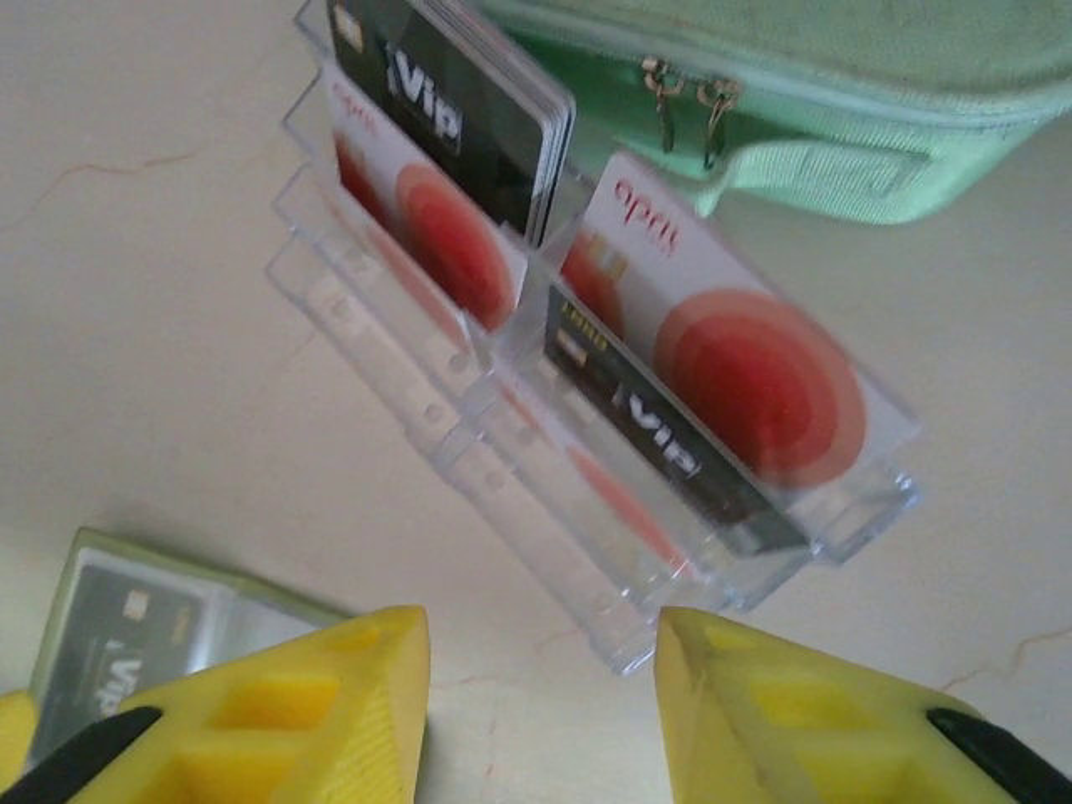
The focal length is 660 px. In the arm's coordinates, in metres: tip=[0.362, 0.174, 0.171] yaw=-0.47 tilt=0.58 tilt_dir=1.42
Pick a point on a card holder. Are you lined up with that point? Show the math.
Card holder: pixel (608, 535)
Where the gripper would land: (623, 528)
Gap right in the image ≈ -0.005 m
Gap up in the image ≈ -0.003 m
Image right, in the arm's axes = (cos(yaw), sin(yaw)) = (cos(-0.47), sin(-0.47)) = (0.892, -0.453)
Image up, in the arm's axes = (-sin(yaw), cos(yaw)) = (0.453, 0.892)
Move = gap right · image right + gap up · image up = -0.005 · (0.892, -0.453) + (-0.003) · (0.453, 0.892) = (-0.006, 0.000) m
Target = tip + move = (0.362, 0.174) + (-0.006, 0.000) = (0.356, 0.174) m
Distance to move = √((-0.006)² + 0.000²) = 0.006 m
Lined up (within 0.02 m)? 0.006 < 0.02, so yes
